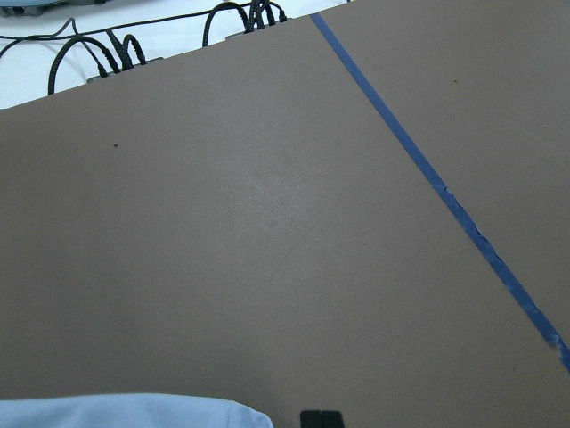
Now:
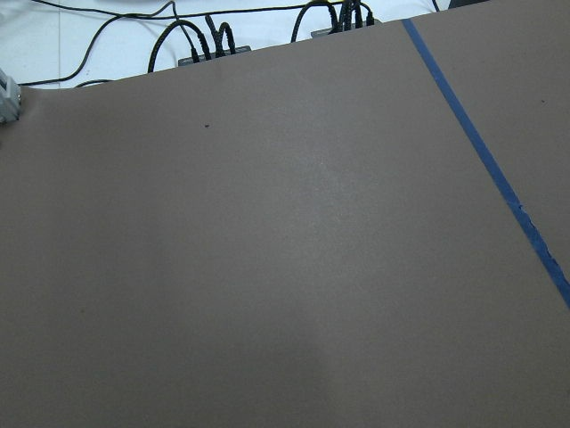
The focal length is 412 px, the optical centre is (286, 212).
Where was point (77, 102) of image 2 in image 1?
out of view
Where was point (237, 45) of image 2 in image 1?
[148, 58]
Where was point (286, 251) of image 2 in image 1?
[214, 268]
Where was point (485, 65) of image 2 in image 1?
[397, 52]
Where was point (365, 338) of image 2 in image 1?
[306, 348]
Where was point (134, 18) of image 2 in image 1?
[35, 40]
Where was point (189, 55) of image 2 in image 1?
[97, 73]
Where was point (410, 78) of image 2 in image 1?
[324, 72]
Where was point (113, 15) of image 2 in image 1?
[13, 39]
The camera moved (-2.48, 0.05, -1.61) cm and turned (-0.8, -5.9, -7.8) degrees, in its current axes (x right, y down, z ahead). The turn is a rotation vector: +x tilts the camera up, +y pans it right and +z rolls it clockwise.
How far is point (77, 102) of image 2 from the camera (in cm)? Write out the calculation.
Same point in image 1: out of view, so can't triangulate
Depth ~ 37.5 cm
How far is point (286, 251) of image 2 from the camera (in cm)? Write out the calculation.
Same point in image 1: (214, 268)
Lens distortion: small
With the camera's turn undone = (214, 268) rotated by (0.8, 5.9, 7.8) degrees = (251, 254)
Disparity in x = 251 - 286 = -35 px
Pixels from centre = 251 - 286 = -35 px
Depth = (focal length * move right - pixels from centre * move ahead) / disparity = (412 * (-2.48) - (-35) * (-1.61)) / (-35) = (-1021.76 - 56.35) / (-35) = -1078.11 / (-35) = 30.8 cm
